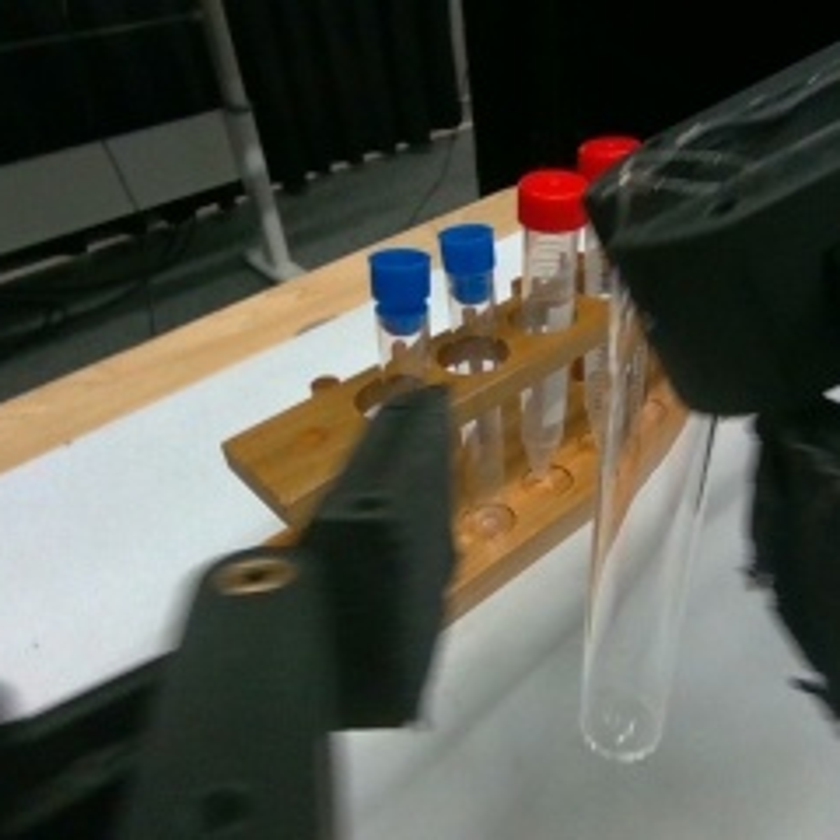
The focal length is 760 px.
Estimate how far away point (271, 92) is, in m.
2.08
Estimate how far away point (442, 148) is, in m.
2.52
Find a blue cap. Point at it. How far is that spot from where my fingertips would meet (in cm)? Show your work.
Where the fingertips would meet: at (600, 472), depth ≈ 11.4 cm
Blue cap: at (397, 264), depth ≈ 19.7 cm
Ahead = object depth - fingertip depth = 19.7 - 11.4 = 8.3 cm
Right of the fingertips ≈ -4.5 cm
Down from the fingertips ≈ -4.8 cm
Distance = √(ahead² + right² + down²) = √(8.3² + (-4.5)² + (-4.8)²) = 10.6 cm
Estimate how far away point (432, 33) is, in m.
2.38
